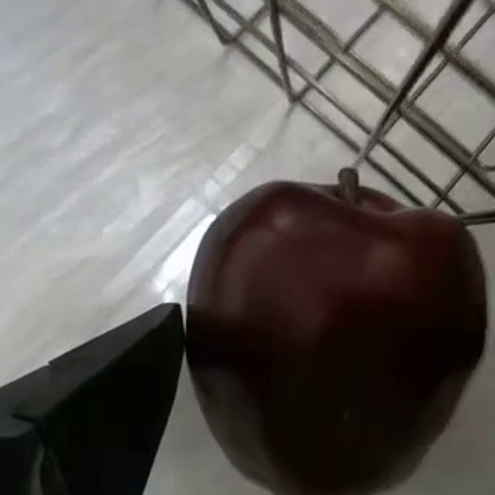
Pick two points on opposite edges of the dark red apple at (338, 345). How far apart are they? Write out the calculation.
Physical size: about 6.4 cm
Opposite edges: (186, 345), (483, 345)
Size in pixels = 483 - 186 = 297 px
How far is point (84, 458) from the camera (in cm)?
6.7
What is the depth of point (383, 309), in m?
0.091
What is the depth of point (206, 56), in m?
0.165
